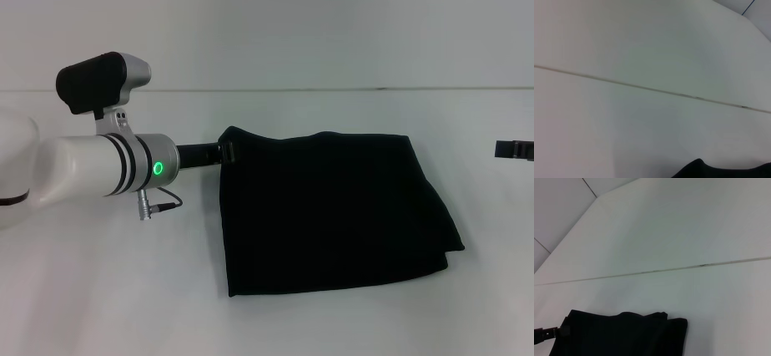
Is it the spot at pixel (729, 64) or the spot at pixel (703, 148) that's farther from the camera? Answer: spot at pixel (729, 64)
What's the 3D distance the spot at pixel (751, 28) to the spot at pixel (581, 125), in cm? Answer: 81.7
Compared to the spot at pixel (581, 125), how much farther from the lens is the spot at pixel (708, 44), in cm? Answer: 30.4
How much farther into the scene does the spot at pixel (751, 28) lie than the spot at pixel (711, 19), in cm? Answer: 17.7
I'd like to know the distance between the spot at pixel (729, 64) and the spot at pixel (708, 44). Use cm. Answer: 6.7
